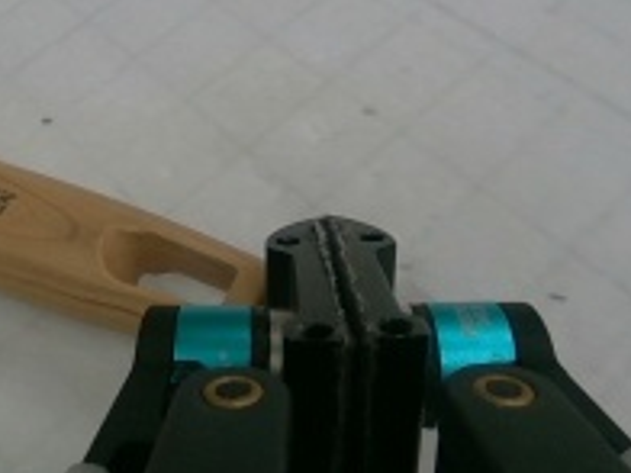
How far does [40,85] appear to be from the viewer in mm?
156

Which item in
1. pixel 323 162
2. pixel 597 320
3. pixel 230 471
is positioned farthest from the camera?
pixel 323 162

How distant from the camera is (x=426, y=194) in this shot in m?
0.133

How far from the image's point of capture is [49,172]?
0.470 ft

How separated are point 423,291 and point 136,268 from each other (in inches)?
1.98

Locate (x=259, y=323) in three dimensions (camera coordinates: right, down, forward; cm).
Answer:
(-0.7, 1.0, 8.3)

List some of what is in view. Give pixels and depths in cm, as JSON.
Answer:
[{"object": "white mat", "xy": [568, 123], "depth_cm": 13.8}]

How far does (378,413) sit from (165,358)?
2.5cm

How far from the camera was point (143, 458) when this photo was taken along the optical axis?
0.070 m

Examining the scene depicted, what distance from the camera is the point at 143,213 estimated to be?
0.112 m

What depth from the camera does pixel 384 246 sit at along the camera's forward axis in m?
0.093

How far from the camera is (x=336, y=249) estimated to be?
93 millimetres

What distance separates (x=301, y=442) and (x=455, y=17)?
0.109m

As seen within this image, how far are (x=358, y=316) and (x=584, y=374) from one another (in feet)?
0.172

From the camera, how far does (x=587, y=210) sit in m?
0.128

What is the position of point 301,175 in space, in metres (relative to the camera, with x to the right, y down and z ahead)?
(-0.003, -0.012, 0.137)

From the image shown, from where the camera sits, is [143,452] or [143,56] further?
[143,56]

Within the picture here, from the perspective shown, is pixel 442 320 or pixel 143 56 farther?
pixel 143 56
